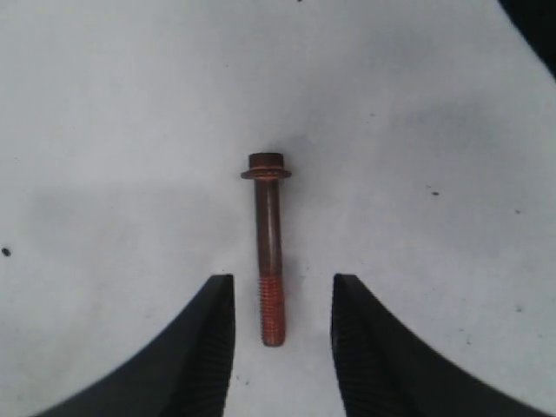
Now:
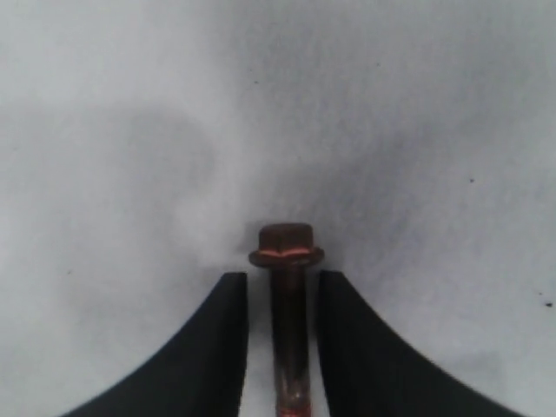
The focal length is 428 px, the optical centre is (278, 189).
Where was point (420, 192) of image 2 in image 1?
[348, 147]
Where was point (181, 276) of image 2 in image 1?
[193, 218]
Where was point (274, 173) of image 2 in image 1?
[250, 144]
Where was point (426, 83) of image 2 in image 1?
[345, 76]
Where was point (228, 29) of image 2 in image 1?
[215, 57]
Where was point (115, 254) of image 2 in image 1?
[150, 208]
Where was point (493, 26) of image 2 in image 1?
[385, 34]
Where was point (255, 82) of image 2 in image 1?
[235, 87]
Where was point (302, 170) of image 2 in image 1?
[268, 141]
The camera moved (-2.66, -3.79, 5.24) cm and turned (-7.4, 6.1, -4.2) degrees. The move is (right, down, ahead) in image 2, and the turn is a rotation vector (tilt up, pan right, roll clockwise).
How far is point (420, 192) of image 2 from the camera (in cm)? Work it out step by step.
In image 1: (348, 147)
Lens distortion: small
Corrected for the turn = (348, 147) rotated by (7.4, -6.1, 4.2) degrees = (308, 95)
Parallax in x = 308 - 420 = -112 px
Pixels from centre = 308 - 278 = 30 px
Depth = (focal length · move right - pixels from centre · move ahead) / parallax = (428 · (-2.66) - 30 · 5.24) / (-112) = (-1138.48 - 157.2) / (-112) = -1295.68 / (-112) = 11.6 cm
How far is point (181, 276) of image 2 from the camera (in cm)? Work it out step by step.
In image 1: (193, 218)
Lens distortion: small
Corrected for the turn = (193, 218) rotated by (7.4, -6.1, 4.2) degrees = (144, 154)
Parallax in y = 154 - 276 = -122 px
Pixels from centre = 154 - 189 = -35 px
Depth = (focal length · move down - pixels from centre · move ahead) / parallax = (428 · (-3.79) - (-35) · 5.24) / (-122) = (-1622.12 - (-183.4)) / (-122) = -1438.72 / (-122) = 11.8 cm
